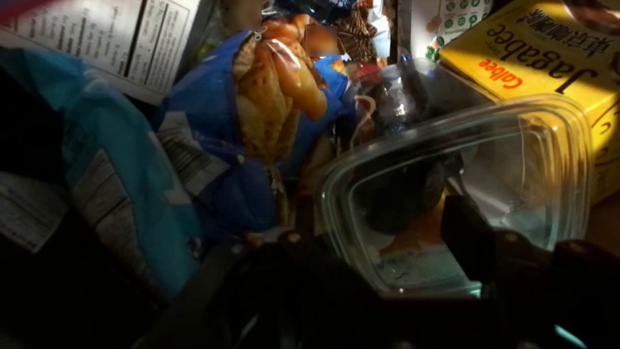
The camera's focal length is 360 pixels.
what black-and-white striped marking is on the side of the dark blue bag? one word barcode
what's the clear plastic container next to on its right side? It's next to the yellow Calbee box.
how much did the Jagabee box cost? can't tell from the photo
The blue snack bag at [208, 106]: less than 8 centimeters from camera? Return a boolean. false
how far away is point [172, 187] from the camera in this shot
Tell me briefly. Roughly 15.7 centimeters from the viewpoint.
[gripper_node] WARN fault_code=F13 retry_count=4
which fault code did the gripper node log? The gripper node logged fault code F13.
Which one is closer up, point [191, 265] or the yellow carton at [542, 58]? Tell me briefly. The nearer one is point [191, 265].
